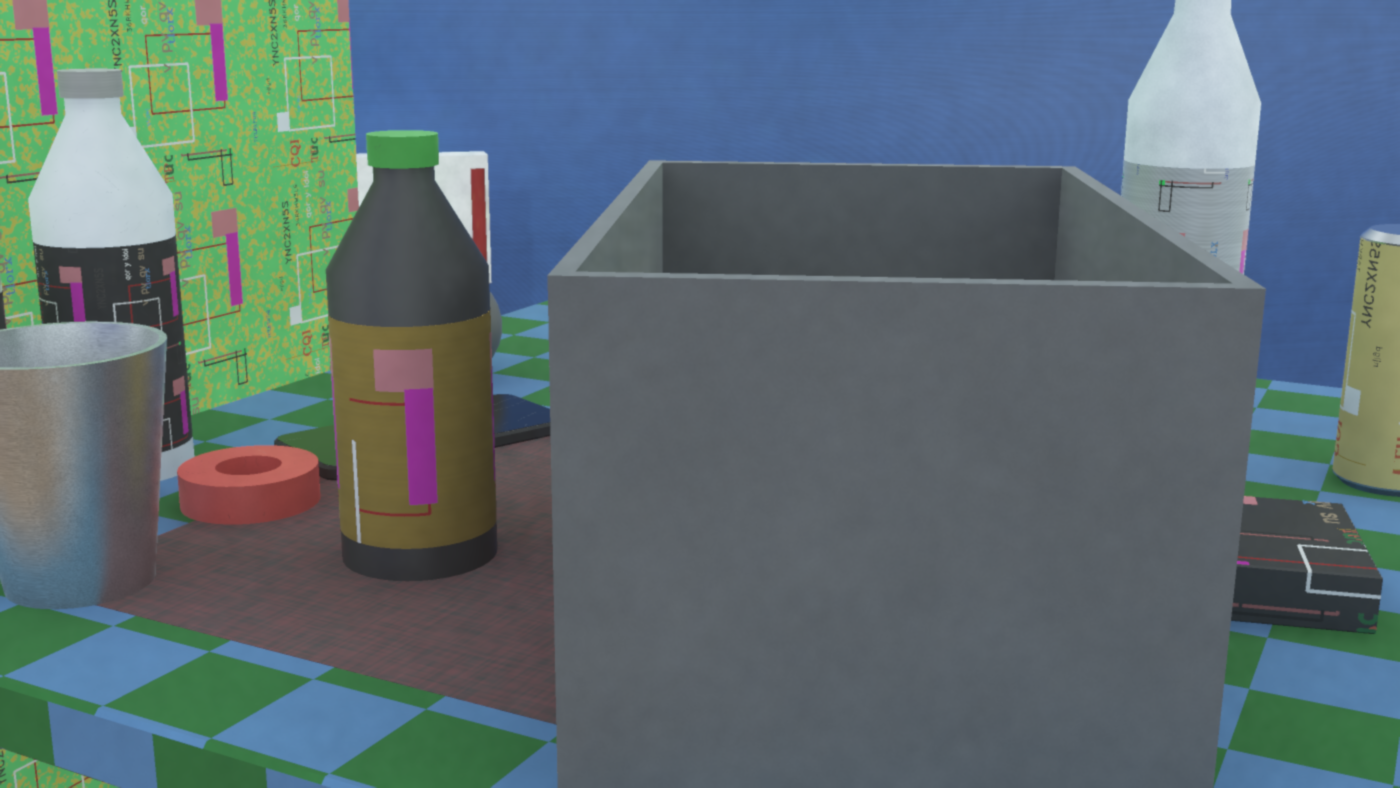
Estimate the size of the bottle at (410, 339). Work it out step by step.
Physical span ≈ 19.2 cm
Edge pixels: (399, 130), (424, 580)
Apparent span = sqrt((424 - 399)^2 + (580 - 130)^2) = 451 px
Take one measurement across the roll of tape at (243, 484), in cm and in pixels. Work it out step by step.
Physical span ≈ 6.5 cm
Edge pixels: (179, 489), (319, 480)
Apparent span = sqrt((319 - 179)^2 + (489 - 480)^2) = 140 px
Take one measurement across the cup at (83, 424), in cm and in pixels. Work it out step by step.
Physical span ≈ 12.7 cm
Edge pixels: (83, 322), (83, 606)
Apparent span = 606 - 322 = 284 px
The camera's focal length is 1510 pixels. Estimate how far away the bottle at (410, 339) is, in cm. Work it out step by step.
Depth = focal length * physical span / apparent span = 1510 * 19.2 / 451 = 64.3 cm
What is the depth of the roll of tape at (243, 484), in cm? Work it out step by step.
Depth = focal length * physical span / apparent span = 1510 * 6.5 / 140 = 70.1 cm
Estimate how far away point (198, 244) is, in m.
1.175
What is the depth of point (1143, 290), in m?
0.419
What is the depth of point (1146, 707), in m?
0.451
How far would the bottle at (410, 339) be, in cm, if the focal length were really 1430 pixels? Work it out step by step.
Depth = focal length * physical span / apparent span = 1430 * 19.2 / 451 = 60.9 cm
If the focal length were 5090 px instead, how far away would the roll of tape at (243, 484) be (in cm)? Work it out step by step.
Depth = focal length * physical span / apparent span = 5090 * 6.5 / 140 = 236.3 cm
